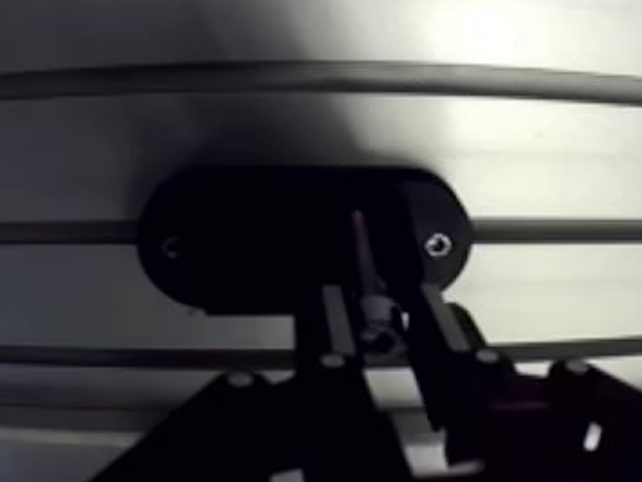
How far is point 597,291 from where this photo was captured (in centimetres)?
23.9

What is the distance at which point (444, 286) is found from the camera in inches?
8.51

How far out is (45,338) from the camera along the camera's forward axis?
231 mm

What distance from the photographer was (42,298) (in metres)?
0.224

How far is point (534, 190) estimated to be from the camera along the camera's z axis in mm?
219

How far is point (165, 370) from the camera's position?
0.792 ft

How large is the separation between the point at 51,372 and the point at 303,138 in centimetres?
12.7

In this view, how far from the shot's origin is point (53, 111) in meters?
0.195

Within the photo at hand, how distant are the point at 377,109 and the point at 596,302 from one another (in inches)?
4.39

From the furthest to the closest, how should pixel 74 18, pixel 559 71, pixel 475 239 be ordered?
pixel 475 239, pixel 559 71, pixel 74 18

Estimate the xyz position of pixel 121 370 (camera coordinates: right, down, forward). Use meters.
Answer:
(-0.072, 0.047, 0.240)

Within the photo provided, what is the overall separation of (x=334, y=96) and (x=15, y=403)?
167 millimetres

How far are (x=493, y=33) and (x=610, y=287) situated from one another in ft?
0.344

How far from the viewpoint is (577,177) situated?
0.718ft

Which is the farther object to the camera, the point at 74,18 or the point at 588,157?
the point at 588,157

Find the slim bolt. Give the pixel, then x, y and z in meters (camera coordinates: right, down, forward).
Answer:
(374, 300), at (0.014, 0.015, 0.177)

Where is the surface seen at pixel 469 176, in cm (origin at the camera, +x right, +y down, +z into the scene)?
(4.7, -2.0, 21.5)
